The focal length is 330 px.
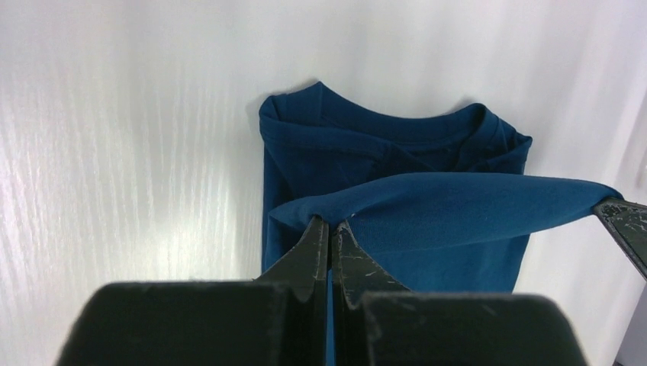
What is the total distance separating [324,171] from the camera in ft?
0.72

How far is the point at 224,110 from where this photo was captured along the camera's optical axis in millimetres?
190

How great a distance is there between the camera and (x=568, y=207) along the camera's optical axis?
220 mm

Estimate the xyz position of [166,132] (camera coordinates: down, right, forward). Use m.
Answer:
(-0.028, -0.089, 0.181)

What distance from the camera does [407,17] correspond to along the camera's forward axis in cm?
22.2

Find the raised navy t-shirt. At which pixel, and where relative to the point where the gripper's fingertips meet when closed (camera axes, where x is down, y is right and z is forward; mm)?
(450,206), offset (-6, 68, 34)

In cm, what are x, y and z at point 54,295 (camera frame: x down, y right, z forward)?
(6.2, -15.2, 18.0)

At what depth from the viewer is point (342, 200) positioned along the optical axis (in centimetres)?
14.7

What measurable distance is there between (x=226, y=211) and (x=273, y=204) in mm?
30

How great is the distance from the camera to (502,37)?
0.26 meters

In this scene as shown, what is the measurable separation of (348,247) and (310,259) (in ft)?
0.05

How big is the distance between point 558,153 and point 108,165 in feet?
1.28

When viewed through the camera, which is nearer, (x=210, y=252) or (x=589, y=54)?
(x=210, y=252)

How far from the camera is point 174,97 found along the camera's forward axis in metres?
0.18

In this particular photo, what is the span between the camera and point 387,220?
16.9 centimetres

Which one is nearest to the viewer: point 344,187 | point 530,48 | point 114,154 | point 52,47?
point 52,47

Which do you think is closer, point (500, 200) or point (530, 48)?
point (500, 200)

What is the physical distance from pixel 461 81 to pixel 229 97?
0.581 feet
